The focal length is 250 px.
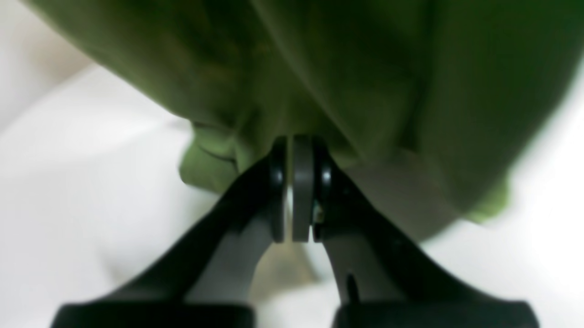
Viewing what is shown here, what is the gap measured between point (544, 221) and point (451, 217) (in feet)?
0.140

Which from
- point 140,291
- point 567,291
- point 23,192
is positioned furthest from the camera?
point 23,192

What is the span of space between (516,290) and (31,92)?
0.606 m

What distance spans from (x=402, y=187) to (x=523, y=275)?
70mm

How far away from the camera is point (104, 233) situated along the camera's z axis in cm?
22.1

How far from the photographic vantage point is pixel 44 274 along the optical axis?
223 mm

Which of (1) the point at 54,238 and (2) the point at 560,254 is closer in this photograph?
(2) the point at 560,254

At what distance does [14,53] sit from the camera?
1.108 ft

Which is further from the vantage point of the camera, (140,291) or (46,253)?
(46,253)

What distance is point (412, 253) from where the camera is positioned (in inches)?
2.37

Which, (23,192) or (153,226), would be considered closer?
(153,226)

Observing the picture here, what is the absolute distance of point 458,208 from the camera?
0.139 meters

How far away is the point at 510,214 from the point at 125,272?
10.47 inches

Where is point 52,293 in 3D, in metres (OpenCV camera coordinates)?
(-0.211, 0.110, 0.209)

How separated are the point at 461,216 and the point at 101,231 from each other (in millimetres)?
285

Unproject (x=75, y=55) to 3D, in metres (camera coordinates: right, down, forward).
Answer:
(-0.338, -0.170, 0.372)

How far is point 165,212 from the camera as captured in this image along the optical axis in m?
0.210

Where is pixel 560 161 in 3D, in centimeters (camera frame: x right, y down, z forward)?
(14.6, -0.3, 13.5)

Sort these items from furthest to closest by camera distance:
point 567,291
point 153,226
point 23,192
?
point 23,192
point 153,226
point 567,291

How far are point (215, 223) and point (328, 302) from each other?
104 mm

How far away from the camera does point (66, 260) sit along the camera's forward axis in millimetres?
221

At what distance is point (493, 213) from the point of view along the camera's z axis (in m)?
0.134

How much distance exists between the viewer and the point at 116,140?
27.7 centimetres
